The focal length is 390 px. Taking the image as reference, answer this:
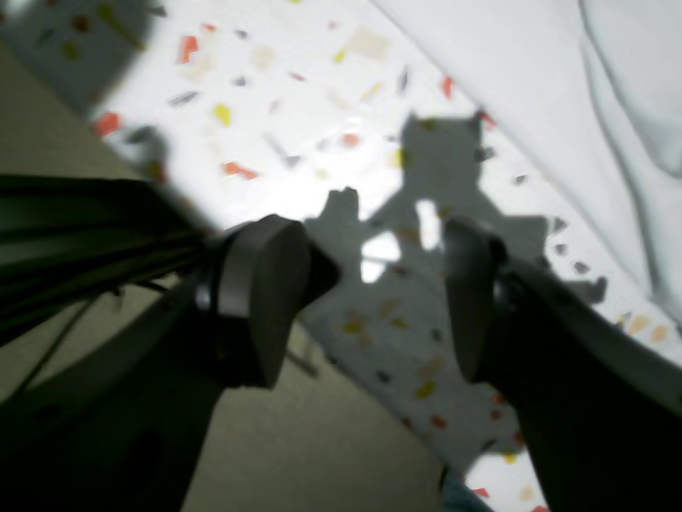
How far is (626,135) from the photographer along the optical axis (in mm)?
187

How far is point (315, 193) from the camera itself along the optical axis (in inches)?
8.04

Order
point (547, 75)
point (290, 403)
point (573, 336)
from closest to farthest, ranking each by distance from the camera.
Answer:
point (573, 336) → point (547, 75) → point (290, 403)

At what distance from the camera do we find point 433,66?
0.192 metres

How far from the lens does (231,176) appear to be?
0.675 feet

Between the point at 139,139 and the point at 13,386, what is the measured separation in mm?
1224

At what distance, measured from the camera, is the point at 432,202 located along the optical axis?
201 mm

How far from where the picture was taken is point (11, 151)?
104.0cm

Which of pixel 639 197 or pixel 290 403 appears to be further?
pixel 290 403

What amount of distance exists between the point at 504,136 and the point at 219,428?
112.3 centimetres

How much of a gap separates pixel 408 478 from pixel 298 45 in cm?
116.0

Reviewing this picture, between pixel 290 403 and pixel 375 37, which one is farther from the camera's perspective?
pixel 290 403

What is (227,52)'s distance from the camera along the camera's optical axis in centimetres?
19.7

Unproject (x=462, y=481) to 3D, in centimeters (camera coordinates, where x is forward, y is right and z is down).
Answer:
(22.4, 7.1, 13.2)

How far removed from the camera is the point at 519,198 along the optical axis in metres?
0.197

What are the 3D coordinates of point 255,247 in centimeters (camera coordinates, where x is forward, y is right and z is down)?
(8.8, -1.9, -0.2)

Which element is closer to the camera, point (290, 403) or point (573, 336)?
point (573, 336)

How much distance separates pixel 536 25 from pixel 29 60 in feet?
0.835

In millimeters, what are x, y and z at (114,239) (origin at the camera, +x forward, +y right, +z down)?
(255, -143, -11)

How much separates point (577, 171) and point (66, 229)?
277 mm

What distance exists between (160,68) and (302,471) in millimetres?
1157

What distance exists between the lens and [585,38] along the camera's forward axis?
18.4cm

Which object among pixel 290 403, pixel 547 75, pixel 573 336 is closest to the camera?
pixel 573 336
